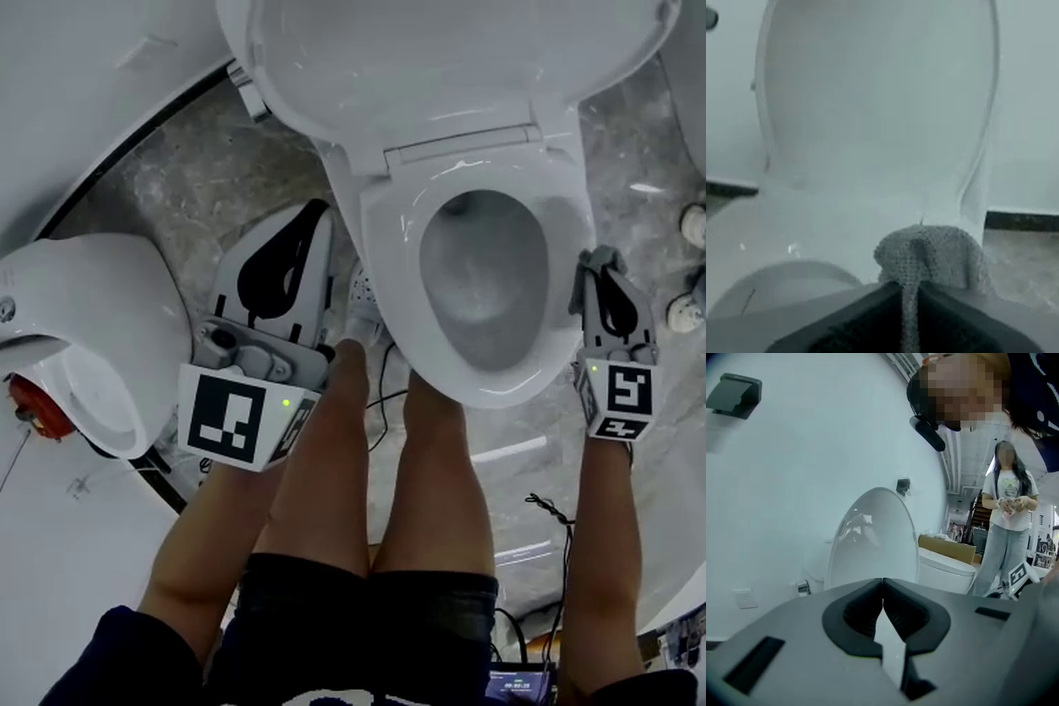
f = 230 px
Could you estimate how far the seat at pixel (762, 226) is from the camera? In metres, please. 0.30m or so.
Tell me how far into the scene the point at (945, 65) sits, measured from the camera. In metres, please. Roughly 0.28m from the viewpoint.
How much distance separates the camera from the point at (759, 83)? In metres, please. It's about 0.33m away.
Depth to the point at (1005, 230), please. In metres, please. That's 0.81m.
So how far away from us is the point at (1050, 198) in this picture? In metres, please. Somewhere near 0.72m.
